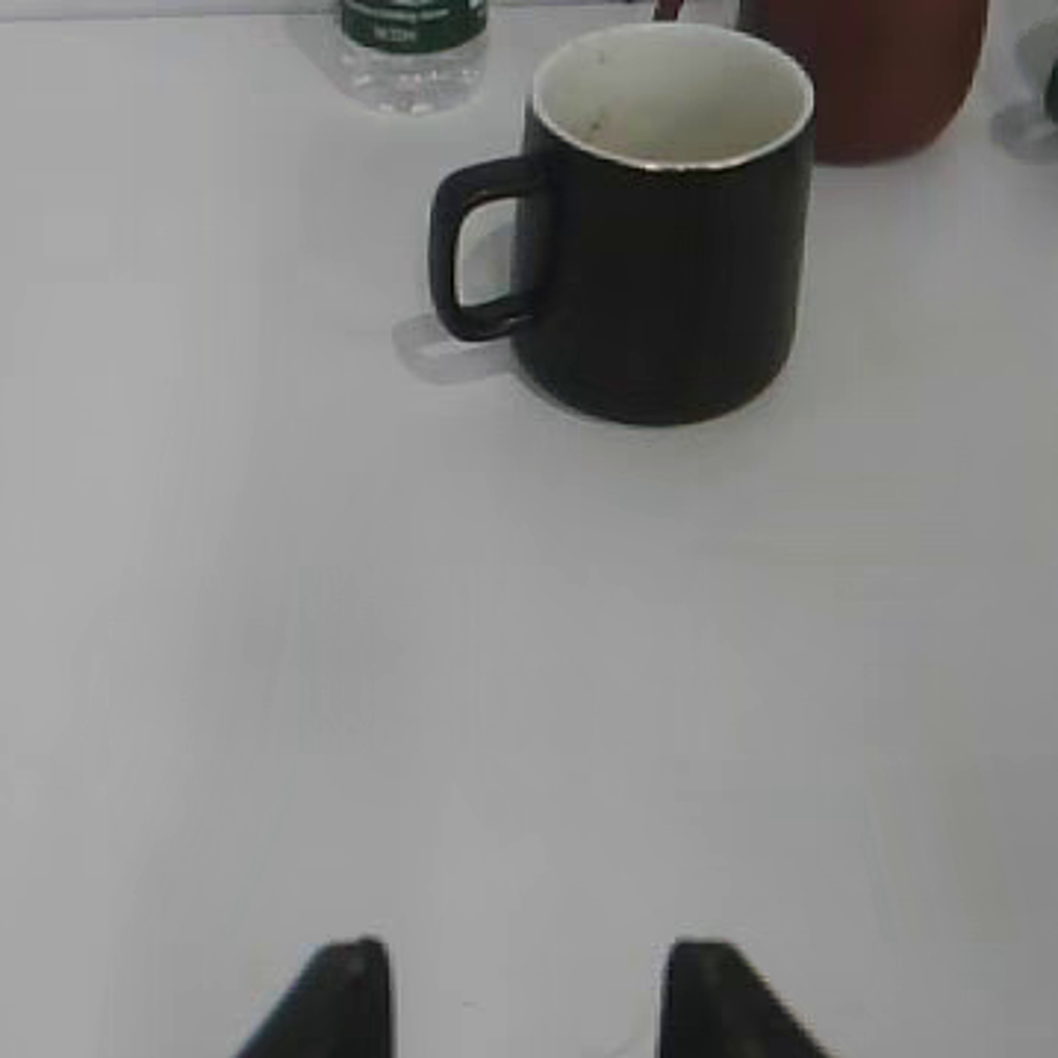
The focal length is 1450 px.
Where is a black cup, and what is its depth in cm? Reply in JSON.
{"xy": [649, 222], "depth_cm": 40.8}
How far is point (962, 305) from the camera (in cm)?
48.4
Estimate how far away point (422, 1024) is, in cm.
30.9
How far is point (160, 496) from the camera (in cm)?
42.2
